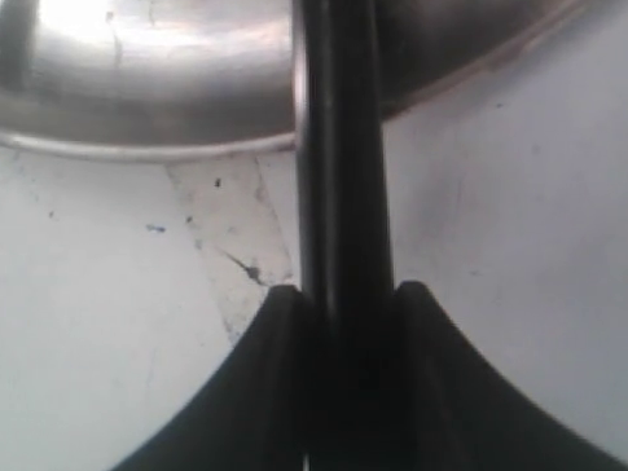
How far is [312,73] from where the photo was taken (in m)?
0.112

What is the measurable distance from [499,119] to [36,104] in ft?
0.335

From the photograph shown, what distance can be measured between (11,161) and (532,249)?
122 mm

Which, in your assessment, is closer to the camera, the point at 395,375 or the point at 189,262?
the point at 395,375

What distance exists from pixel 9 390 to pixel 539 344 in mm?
127

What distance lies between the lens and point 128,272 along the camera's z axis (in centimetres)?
15.5

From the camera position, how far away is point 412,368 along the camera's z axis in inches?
3.57

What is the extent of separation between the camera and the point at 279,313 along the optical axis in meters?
0.108

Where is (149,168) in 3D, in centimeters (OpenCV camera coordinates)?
(-3.8, -1.6, 14.9)

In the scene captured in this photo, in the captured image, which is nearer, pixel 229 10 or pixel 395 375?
pixel 395 375

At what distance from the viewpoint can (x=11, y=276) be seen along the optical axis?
158 millimetres

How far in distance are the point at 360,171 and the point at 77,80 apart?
0.071 metres

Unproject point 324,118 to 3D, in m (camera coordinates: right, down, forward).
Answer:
(0.002, -0.021, 0.111)

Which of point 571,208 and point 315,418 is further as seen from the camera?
point 571,208

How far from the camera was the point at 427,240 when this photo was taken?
145 mm

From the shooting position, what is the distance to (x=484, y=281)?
14.5 centimetres

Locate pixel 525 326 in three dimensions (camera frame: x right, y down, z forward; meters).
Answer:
(0.048, 0.021, 0.146)

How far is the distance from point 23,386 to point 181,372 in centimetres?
3.9

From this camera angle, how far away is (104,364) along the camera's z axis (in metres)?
0.159

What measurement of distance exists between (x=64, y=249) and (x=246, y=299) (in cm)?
4.5

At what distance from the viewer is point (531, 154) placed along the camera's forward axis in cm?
13.8
